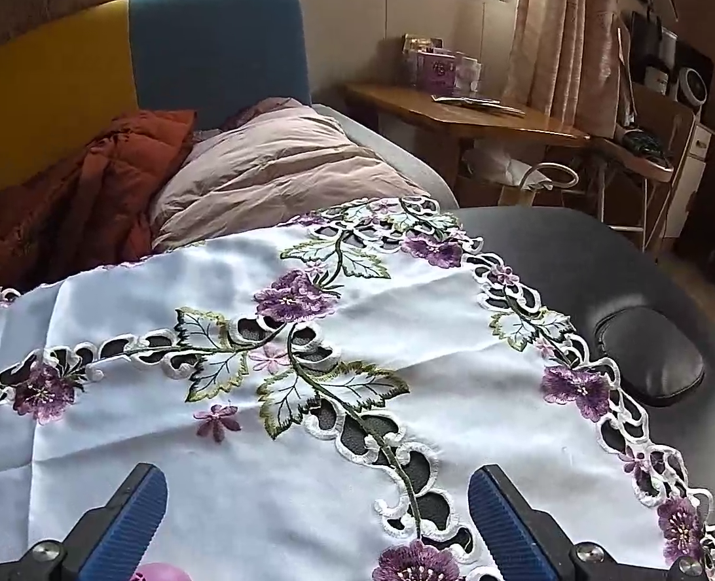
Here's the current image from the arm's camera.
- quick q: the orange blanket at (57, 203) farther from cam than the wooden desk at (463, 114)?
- no
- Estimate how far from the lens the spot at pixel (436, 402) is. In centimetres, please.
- approx. 24.4 cm
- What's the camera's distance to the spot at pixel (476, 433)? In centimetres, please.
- approx. 22.7 cm
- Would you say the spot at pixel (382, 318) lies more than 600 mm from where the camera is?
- no
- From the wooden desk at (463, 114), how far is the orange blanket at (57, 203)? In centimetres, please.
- approx. 82.0 cm
